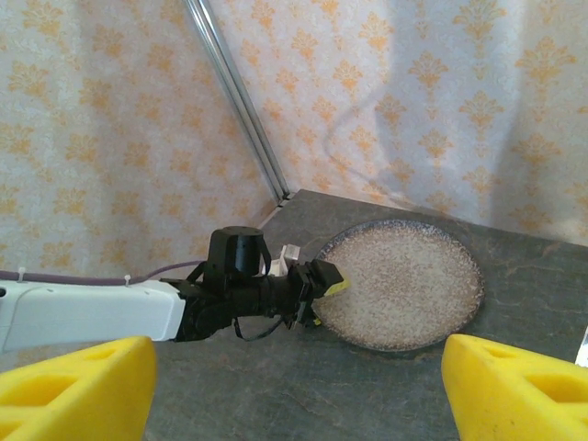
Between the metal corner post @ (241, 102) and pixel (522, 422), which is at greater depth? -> the metal corner post @ (241, 102)
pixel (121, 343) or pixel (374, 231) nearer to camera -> pixel (121, 343)
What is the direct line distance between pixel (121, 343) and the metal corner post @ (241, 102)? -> 77.0 cm
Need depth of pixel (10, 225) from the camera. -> 55.2 cm
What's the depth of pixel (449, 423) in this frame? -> 42.4 cm
